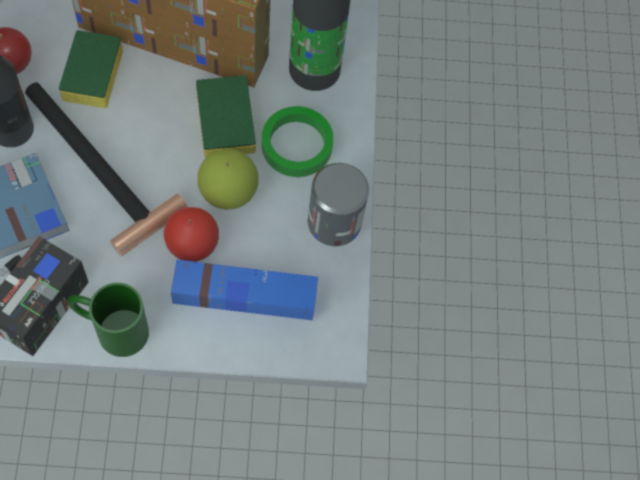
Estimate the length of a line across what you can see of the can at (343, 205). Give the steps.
True size ≈ 7.0 cm
Endpoints: (310, 200), (364, 209)
Apparent size = sqrt((364 - 310)^2 + (209 - 200)^2) = 55 px
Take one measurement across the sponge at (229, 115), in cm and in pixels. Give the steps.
True size ≈ 7.1 cm
Endpoints: (200, 119), (251, 113)
Apparent size = sqrt((251 - 200)^2 + (119 - 113)^2) = 51 px
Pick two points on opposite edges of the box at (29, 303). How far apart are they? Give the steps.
True size ≈ 13.2 cm
Endpoints: (4, 337), (67, 253)
Apparent size = sqrt((67 - 4)^2 + (337 - 253)^2) = 105 px
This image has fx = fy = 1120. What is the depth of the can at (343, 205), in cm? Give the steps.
Depth = focal length * true size / apparent size = 1120 * 7.0 / 55 = 142.5 cm
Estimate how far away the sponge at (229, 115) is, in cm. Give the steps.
Depth = focal length * true size / apparent size = 1120 * 7.1 / 51 = 155.9 cm
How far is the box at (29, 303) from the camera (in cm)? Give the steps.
Depth = focal length * true size / apparent size = 1120 * 13.2 / 105 = 140.8 cm
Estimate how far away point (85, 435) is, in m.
2.239
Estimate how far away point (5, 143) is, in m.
1.544
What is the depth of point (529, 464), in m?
2.270
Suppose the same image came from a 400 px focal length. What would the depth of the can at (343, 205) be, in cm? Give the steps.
Depth = focal length * true size / apparent size = 400 * 7.0 / 55 = 50.9 cm
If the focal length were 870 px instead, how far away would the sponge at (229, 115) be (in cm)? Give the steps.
Depth = focal length * true size / apparent size = 870 * 7.1 / 51 = 121.1 cm
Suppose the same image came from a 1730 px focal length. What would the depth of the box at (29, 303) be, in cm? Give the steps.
Depth = focal length * true size / apparent size = 1730 * 13.2 / 105 = 217.5 cm
